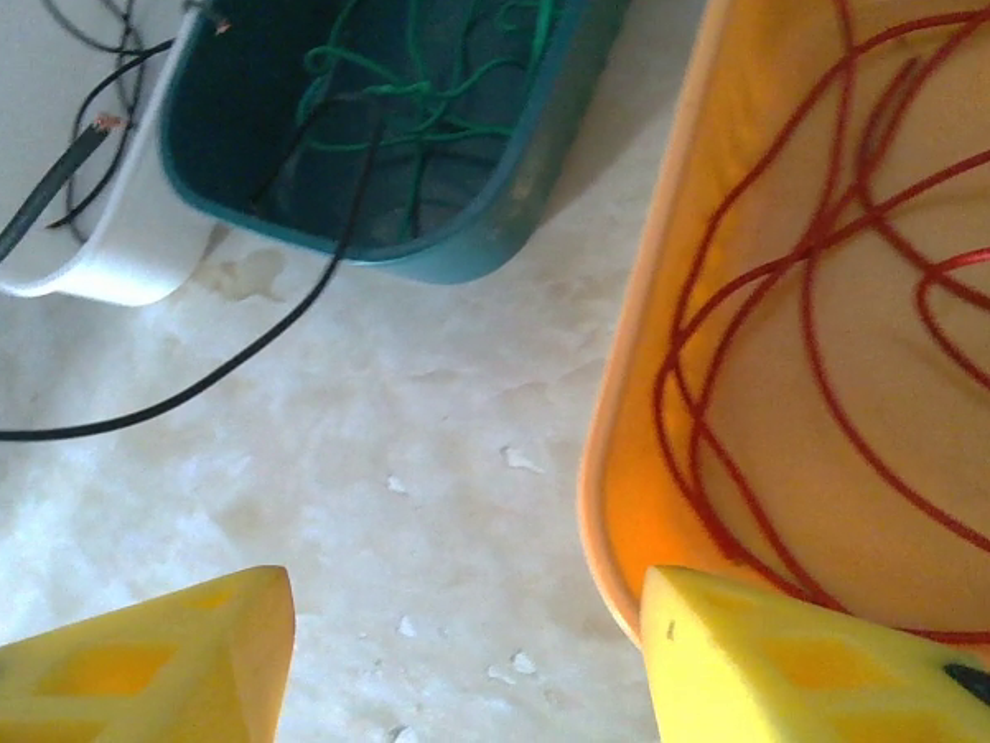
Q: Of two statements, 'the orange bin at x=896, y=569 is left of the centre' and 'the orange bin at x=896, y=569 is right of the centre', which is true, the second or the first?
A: the second
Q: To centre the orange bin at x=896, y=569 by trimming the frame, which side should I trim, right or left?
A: left
